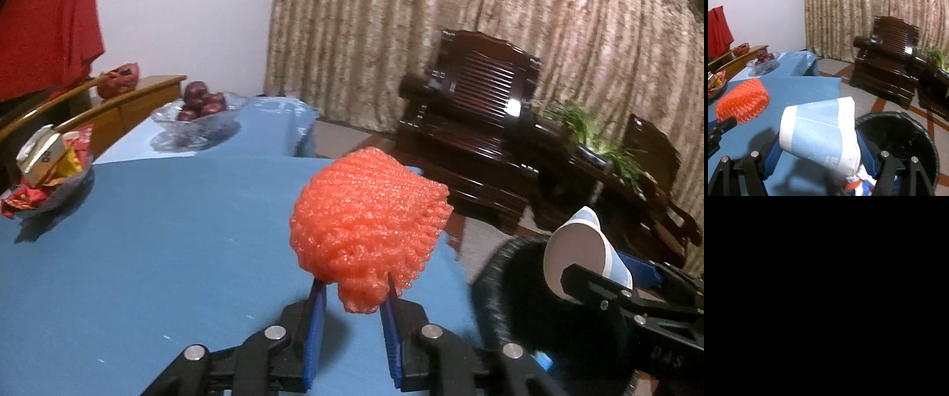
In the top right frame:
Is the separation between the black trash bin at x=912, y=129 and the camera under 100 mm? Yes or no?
No.
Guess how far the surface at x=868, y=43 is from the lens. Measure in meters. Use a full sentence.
The surface at x=868, y=43 has a depth from the camera of 1.098 m.
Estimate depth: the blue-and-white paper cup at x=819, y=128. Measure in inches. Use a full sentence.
In this image, the depth of the blue-and-white paper cup at x=819, y=128 is roughly 3.7 in.
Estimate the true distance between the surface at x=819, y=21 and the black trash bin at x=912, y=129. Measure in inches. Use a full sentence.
The actual distance between the surface at x=819, y=21 and the black trash bin at x=912, y=129 is close to 95.0 in.
